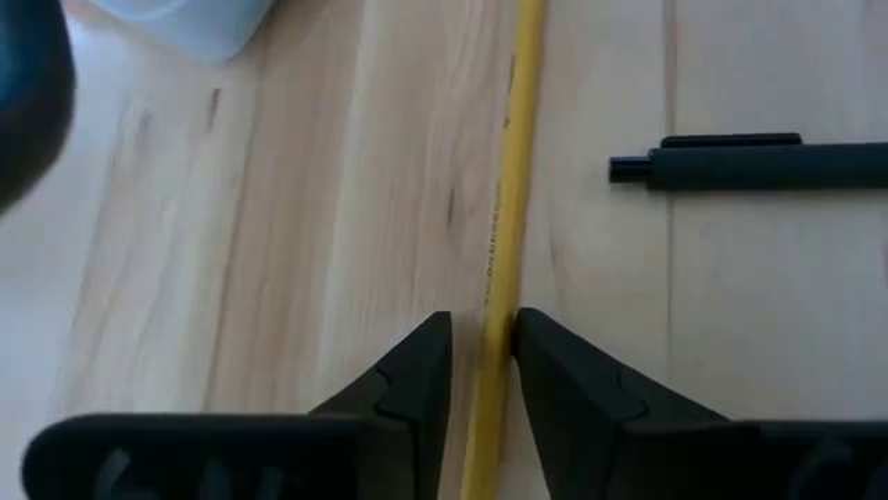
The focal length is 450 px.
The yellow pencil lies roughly 27 millimetres from the fingertips.
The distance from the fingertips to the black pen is 69 millimetres.
